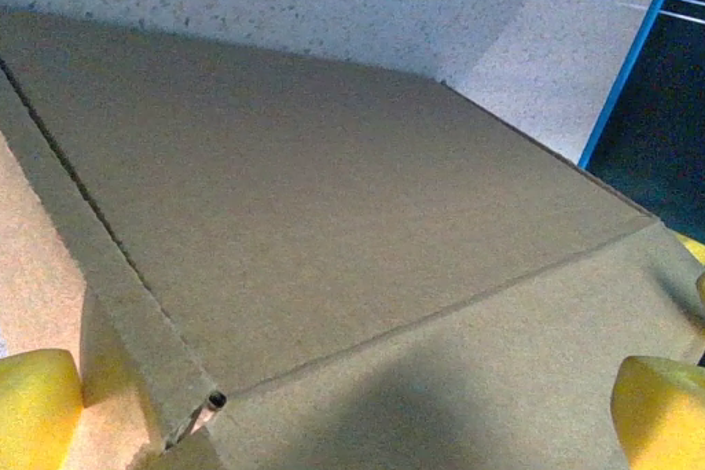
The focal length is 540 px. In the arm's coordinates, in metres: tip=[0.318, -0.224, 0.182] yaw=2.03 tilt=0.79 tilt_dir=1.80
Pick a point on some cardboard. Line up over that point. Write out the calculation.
Cardboard: at (414, 301)
Spot straight below the gripper: (286, 328)
Gap right in the image ≈ 0.035 m
Gap up in the image ≈ -0.016 m, after correcting for the viewing angle (in raw pixels, the point is above the landing spot)
Image right, in the arm's axes = (cos(yaw), sin(yaw)) = (cos(2.03), sin(2.03)) = (-0.443, 0.896)
Image up, in the arm's axes = (-sin(yaw), cos(yaw)) = (-0.896, -0.443)
Move = gap right × image right + gap up × image up = 0.035 × (-0.443, 0.896) + (-0.016) × (-0.896, -0.443) = (-0.001, 0.038) m
Goal = tip + move = (0.318, -0.224) + (-0.001, 0.038) = (0.317, -0.186) m
Length of the move = √((-0.001)² + 0.038²) = 0.038 m
Lined up already (within 0.02 m)? 0.038 ≥ 0.02, so no
